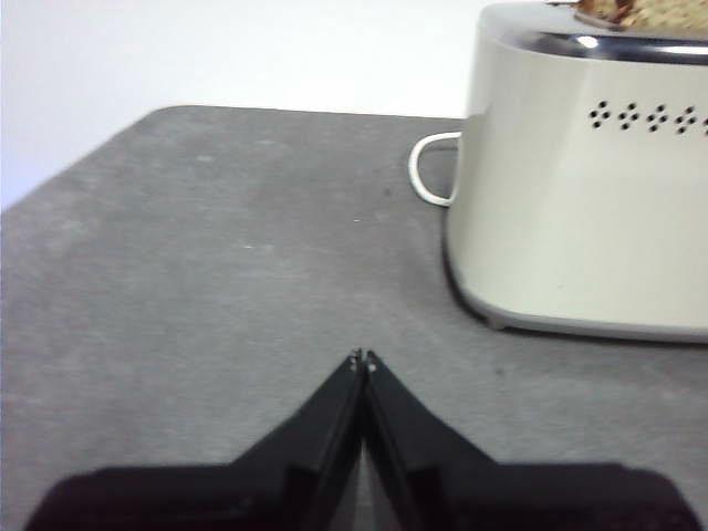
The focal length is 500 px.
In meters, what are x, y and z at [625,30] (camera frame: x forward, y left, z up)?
(0.240, -0.125, 0.113)

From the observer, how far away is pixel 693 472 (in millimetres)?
250

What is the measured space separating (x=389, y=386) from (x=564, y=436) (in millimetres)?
199

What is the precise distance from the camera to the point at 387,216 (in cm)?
47.3

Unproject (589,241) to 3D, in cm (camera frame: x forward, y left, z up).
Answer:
(28.3, -12.7, 1.4)

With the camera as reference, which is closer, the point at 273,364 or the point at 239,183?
the point at 273,364

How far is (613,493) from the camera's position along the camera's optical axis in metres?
0.053

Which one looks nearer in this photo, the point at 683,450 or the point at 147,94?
the point at 683,450

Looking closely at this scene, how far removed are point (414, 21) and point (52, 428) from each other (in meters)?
0.642

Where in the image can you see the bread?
(636,12)

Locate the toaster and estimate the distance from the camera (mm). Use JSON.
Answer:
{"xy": [586, 188], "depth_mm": 266}

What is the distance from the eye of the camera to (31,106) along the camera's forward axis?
754mm

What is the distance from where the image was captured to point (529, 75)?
0.250m

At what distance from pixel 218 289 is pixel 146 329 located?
0.058m

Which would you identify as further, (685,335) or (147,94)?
(147,94)

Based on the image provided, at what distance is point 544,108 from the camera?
0.828 feet

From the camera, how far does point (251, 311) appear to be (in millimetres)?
347

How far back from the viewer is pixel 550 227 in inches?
11.12

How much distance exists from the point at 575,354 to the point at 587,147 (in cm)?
13.5
